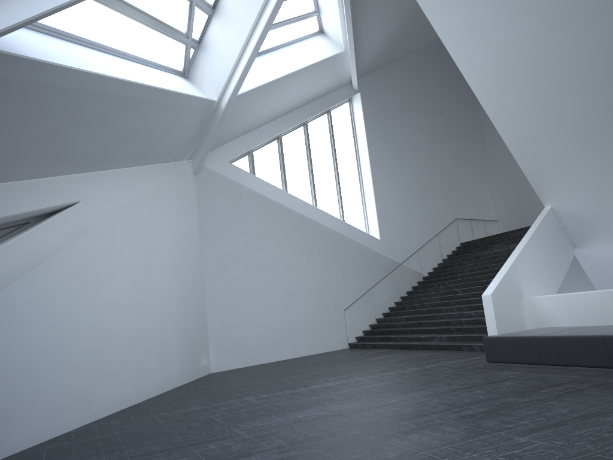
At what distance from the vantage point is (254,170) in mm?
17324

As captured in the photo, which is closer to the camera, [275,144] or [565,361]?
[565,361]

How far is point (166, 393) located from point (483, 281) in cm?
1021

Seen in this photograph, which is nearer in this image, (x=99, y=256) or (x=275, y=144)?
(x=99, y=256)

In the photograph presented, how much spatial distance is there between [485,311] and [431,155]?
40.6ft

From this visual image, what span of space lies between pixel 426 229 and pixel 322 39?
8742 millimetres

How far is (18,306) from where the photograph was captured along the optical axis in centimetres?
706

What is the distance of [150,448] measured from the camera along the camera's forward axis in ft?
19.8

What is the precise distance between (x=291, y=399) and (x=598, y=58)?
29.4ft

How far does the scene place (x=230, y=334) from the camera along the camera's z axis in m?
15.0

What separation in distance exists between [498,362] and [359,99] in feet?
46.1

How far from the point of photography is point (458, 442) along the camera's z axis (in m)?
4.84

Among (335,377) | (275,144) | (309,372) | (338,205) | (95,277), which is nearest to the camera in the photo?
(95,277)

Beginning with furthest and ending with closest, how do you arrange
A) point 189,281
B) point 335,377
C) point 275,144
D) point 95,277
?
point 275,144
point 189,281
point 335,377
point 95,277

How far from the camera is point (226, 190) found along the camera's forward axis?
15886 millimetres

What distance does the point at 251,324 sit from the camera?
51.0ft

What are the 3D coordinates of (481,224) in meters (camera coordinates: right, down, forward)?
(8.13, -0.24, 24.66)

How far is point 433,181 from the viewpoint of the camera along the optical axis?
22840 mm

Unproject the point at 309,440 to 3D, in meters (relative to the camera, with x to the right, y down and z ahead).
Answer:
(0.03, 2.20, 5.56)

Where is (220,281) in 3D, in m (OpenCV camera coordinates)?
(-2.45, 1.46, 15.15)

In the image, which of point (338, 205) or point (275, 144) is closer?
point (275, 144)

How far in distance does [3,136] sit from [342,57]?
522 inches

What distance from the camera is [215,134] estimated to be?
14.4 m
